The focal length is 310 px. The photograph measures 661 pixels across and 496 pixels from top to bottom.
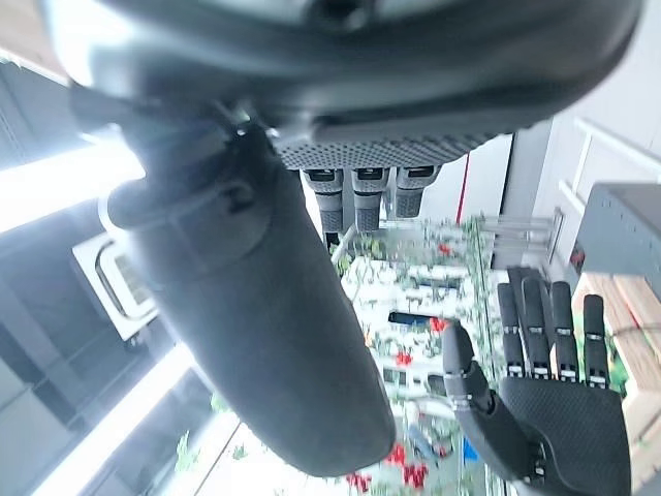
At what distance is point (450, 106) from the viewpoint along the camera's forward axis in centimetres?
5.4

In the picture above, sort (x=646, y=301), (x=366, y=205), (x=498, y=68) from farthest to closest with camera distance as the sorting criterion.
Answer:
1. (x=646, y=301)
2. (x=366, y=205)
3. (x=498, y=68)

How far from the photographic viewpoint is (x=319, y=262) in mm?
77

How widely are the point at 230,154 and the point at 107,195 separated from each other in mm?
26

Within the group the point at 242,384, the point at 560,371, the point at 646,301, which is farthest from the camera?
the point at 646,301

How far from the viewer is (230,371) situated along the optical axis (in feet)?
0.244

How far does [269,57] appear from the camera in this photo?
4.7 centimetres

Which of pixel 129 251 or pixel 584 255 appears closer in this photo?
pixel 129 251

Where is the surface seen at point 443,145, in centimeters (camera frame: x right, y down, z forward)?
(2.7, -2.6, 7.3)

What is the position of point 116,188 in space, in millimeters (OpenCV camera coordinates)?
(-41, -13, 61)

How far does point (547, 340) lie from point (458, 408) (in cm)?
10.2

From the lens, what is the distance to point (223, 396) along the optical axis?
7.8 centimetres

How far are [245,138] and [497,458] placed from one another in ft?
0.977

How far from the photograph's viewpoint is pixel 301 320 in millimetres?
75

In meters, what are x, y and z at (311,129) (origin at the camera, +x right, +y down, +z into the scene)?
(-0.003, -0.024, 0.061)

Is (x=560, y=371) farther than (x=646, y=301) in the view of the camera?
No

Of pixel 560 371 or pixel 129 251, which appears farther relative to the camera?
pixel 560 371

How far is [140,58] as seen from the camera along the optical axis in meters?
0.046

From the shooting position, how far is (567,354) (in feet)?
0.856

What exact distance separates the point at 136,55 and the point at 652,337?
94.5 cm

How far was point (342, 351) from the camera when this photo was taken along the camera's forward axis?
0.276 feet

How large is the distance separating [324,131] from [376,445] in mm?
93

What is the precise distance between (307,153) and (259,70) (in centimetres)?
3.5
